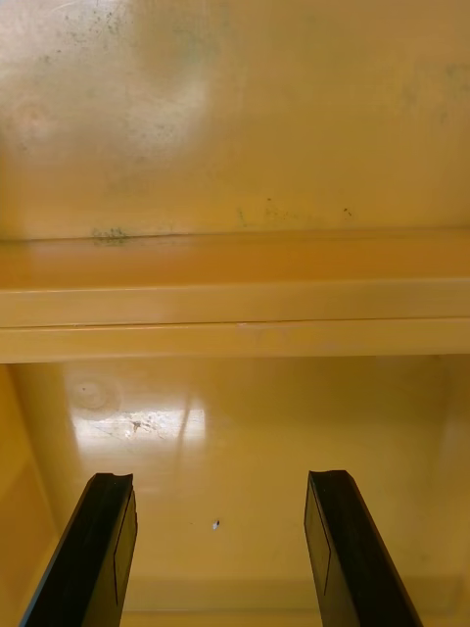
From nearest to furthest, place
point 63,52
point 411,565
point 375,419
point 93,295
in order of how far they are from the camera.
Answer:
point 93,295
point 63,52
point 375,419
point 411,565

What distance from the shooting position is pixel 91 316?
0.468 ft

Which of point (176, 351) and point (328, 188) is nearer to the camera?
point (176, 351)

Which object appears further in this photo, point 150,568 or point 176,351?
point 150,568

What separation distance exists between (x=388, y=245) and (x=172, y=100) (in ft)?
0.384

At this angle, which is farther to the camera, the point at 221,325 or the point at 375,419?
the point at 375,419

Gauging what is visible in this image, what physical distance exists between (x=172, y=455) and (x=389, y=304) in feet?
0.571

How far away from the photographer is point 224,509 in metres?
0.264

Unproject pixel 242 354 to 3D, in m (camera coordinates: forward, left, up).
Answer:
(0.145, -0.006, -0.019)

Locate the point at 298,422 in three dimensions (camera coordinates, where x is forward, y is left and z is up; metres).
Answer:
(0.235, -0.044, -0.073)

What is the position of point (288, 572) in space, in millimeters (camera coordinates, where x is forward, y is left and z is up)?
(287, -47, -202)

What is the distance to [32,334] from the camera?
0.147 metres

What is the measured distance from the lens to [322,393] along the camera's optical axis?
22.7 centimetres

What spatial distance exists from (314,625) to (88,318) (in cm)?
32.0

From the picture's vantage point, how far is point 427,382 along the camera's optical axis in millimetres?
222

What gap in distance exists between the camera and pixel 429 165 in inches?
7.06

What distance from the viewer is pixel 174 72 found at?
0.169m

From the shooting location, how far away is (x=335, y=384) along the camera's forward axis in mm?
224

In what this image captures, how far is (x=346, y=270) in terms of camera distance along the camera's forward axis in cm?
14.4

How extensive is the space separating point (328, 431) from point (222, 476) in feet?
0.249

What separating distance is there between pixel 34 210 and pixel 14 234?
0.059 ft

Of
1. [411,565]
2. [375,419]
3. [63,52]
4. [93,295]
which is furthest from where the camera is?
[411,565]

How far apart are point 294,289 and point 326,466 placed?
16.1 centimetres
